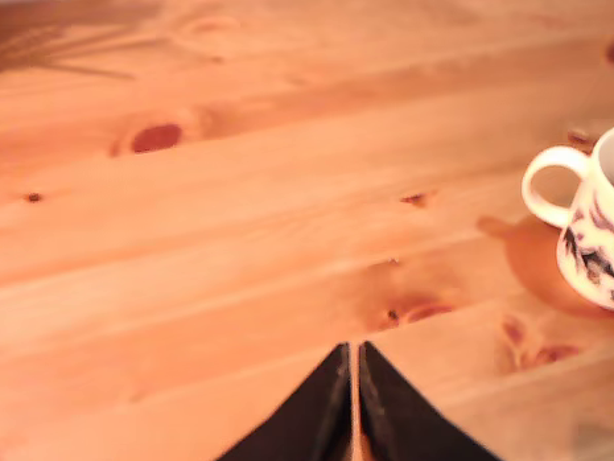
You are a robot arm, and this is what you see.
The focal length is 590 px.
Prompt: Checking: how far is the spot at pixel column 0, row 334 from my camera right now? (in inches)
Response: 13.0

Prompt: nearer the camera? the spot at pixel column 243, row 168 or the spot at pixel column 351, row 78
Response: spot at pixel column 243, row 168

Prompt: Judging from the image, how far is the spot at pixel column 0, row 334 from the spot at pixel column 243, row 168? (in inches)
Response: 7.1

